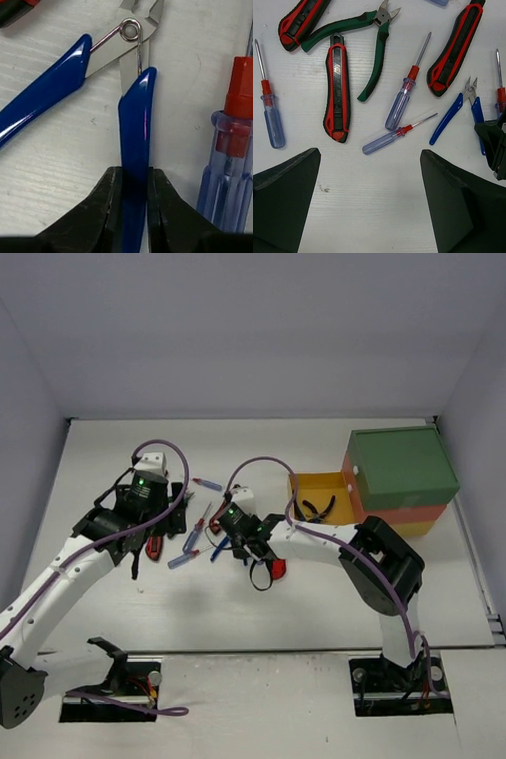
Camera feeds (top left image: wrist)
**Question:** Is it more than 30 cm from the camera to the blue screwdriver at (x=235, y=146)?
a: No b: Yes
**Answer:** a

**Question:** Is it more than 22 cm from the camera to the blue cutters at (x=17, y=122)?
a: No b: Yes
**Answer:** a

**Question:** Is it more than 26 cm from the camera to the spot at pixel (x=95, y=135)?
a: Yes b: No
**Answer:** b

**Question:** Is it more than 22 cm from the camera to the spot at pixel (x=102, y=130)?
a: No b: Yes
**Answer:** a

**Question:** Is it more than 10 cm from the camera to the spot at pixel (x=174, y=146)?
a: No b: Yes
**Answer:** b

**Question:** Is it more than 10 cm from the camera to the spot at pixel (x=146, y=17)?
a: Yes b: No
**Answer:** a

